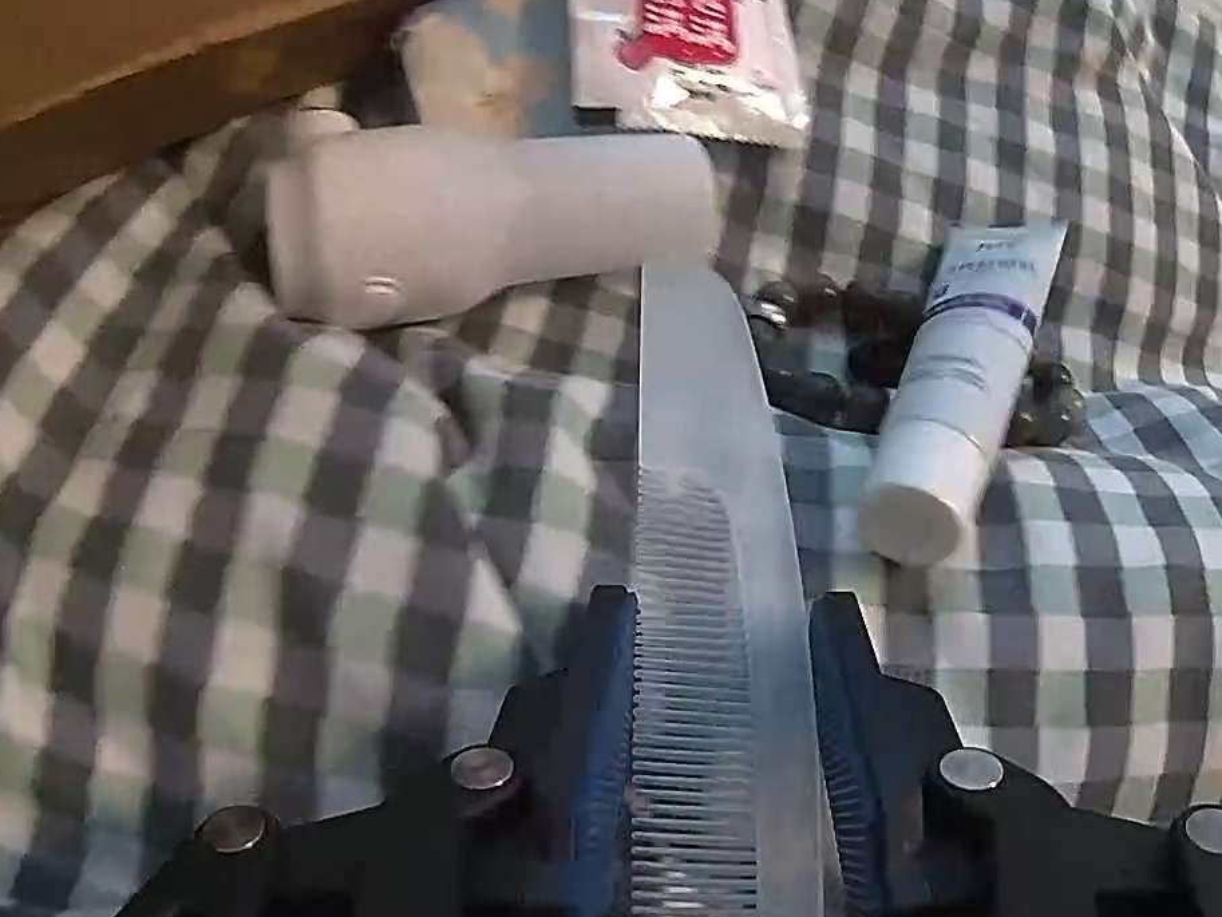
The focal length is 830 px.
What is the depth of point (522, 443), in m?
0.14
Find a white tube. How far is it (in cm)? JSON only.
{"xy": [958, 380], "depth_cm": 15.3}
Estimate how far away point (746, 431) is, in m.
0.15
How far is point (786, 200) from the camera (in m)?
0.21
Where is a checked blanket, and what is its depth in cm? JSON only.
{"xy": [82, 509], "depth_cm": 10.4}
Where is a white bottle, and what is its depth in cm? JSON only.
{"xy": [483, 220], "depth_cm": 15.4}
